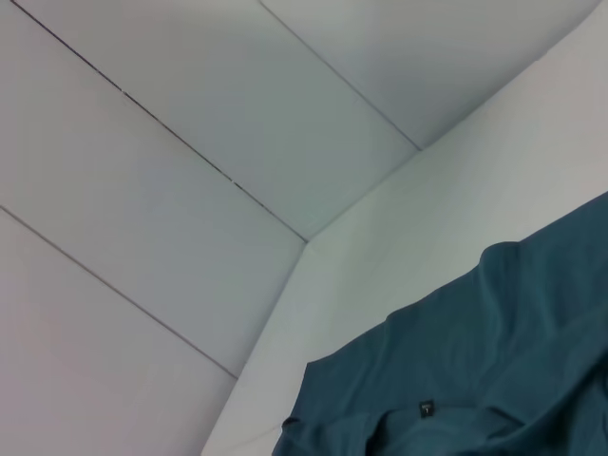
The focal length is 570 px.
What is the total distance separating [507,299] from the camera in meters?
0.54

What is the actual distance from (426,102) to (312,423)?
0.65m

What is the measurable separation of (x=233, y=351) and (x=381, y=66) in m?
0.65

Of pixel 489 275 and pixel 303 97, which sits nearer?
pixel 489 275

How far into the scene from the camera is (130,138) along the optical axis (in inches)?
50.77

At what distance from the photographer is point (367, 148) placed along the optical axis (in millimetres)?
1212

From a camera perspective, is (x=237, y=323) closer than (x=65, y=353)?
No

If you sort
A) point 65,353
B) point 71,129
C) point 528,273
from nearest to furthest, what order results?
point 528,273, point 65,353, point 71,129

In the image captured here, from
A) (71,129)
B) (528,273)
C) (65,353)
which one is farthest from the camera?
(71,129)

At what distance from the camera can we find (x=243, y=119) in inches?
49.70

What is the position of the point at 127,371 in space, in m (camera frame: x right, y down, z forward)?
(-0.342, 0.264, 1.089)

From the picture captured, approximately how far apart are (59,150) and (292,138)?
0.48 meters

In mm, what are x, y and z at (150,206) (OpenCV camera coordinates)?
(-345, -54, 1251)

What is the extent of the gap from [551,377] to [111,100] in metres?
1.16

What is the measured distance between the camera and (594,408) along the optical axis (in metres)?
0.35

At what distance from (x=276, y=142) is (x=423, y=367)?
0.80 meters

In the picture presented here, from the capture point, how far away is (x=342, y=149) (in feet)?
4.05

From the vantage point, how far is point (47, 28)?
1.25 metres

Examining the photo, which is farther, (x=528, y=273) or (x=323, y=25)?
(x=323, y=25)

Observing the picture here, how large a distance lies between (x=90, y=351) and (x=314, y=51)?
2.290 feet

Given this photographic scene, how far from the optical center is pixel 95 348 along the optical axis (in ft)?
3.52

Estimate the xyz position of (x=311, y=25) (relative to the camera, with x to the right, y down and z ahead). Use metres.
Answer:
(0.002, -0.379, 1.062)

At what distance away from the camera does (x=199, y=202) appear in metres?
1.32
